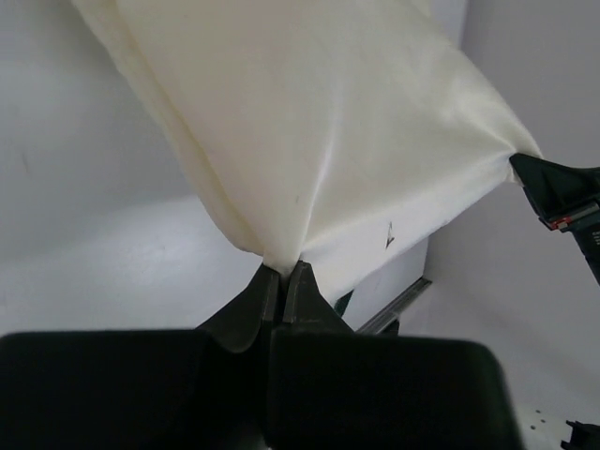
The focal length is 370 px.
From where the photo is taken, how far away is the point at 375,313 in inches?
28.78

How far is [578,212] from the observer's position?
40.4 cm

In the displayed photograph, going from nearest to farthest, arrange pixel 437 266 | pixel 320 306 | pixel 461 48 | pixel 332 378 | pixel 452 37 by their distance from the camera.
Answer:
pixel 332 378
pixel 320 306
pixel 452 37
pixel 461 48
pixel 437 266

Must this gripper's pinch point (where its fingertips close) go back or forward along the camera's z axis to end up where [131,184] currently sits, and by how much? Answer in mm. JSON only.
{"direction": "forward", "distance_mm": 135}

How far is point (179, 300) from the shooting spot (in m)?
0.350

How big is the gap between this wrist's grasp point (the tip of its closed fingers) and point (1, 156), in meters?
0.199

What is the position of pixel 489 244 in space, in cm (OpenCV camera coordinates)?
(43.3, 3.6, 83.4)

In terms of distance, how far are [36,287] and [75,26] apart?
0.577 ft

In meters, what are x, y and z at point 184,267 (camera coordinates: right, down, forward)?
(-0.108, 0.037, 0.343)

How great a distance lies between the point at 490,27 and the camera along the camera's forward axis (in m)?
0.728

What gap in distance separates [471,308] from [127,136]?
2.894ft

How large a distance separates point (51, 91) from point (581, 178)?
1.680 feet

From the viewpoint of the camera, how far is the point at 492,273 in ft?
2.782

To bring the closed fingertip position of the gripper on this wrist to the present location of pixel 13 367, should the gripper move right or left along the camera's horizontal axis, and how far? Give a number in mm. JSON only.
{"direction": "left", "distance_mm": 20}

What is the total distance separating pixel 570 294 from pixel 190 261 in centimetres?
79.3

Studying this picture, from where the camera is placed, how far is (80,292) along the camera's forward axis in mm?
278

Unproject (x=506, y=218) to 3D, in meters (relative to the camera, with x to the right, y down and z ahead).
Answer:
(0.451, -0.021, 0.798)

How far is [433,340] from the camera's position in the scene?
0.113 ft

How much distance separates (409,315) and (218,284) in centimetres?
61.5

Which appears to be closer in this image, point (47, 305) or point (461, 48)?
point (47, 305)

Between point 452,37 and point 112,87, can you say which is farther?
point 452,37

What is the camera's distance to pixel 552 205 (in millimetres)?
424

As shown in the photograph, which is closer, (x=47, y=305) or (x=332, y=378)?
(x=332, y=378)

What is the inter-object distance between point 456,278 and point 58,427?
975 millimetres

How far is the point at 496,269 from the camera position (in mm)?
841

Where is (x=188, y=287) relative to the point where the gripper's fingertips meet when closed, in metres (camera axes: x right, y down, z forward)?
(-0.101, 0.040, 0.205)

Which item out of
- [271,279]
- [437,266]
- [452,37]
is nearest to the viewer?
[271,279]
